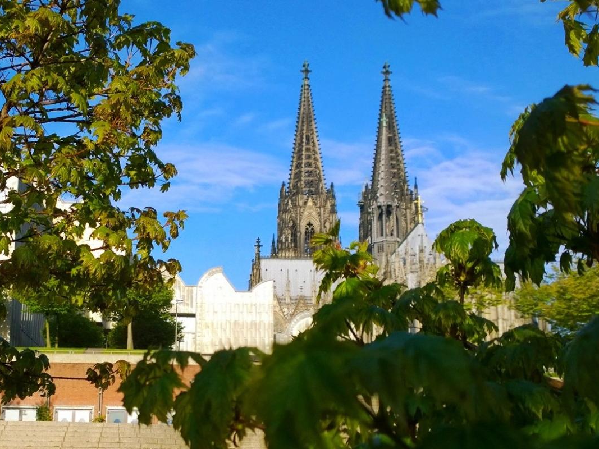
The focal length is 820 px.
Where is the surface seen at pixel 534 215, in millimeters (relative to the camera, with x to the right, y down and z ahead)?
(1427, -56, 4933)

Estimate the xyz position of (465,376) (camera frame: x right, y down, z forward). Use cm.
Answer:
(37, 34, 182)

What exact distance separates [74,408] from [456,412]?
32344mm

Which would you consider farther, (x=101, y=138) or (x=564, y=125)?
(x=101, y=138)

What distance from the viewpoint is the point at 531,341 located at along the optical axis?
4.58 meters

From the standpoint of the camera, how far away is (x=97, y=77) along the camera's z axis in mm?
10445

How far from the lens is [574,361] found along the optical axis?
213 centimetres

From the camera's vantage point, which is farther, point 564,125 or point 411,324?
point 411,324

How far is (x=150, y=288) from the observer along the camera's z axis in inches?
427

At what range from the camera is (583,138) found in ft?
8.55

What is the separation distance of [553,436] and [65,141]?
8620 mm

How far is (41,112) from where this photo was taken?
1052cm

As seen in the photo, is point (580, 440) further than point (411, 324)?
No

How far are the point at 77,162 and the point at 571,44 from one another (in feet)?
19.4

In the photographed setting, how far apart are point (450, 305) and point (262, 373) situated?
166 inches

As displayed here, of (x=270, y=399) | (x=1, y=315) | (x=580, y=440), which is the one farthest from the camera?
(x=1, y=315)

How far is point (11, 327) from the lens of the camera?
42.9 metres

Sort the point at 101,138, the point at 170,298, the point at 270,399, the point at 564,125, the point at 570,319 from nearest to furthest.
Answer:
the point at 270,399 → the point at 564,125 → the point at 101,138 → the point at 570,319 → the point at 170,298

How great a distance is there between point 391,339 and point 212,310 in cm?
5256

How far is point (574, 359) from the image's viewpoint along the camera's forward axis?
7.00ft

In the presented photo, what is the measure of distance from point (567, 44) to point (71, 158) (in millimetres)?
5890

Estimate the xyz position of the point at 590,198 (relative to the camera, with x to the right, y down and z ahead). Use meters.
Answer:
(1.39, -0.12, 3.87)

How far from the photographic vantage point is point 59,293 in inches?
427
